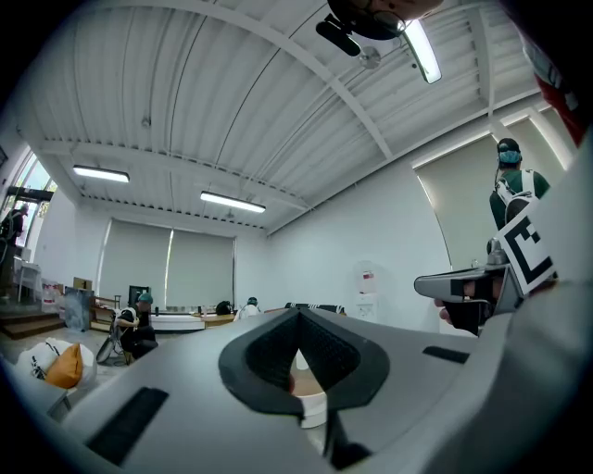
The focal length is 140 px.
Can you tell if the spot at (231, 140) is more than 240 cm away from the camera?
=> No.
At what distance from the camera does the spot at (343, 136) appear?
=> 160 cm.
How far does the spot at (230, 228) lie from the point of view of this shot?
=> 369 cm.
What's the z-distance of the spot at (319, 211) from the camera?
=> 297 cm.
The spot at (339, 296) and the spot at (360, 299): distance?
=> 61 cm.
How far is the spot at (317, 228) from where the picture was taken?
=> 294 cm.
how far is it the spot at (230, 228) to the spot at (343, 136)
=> 344 cm.
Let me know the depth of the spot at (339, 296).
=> 228 cm.
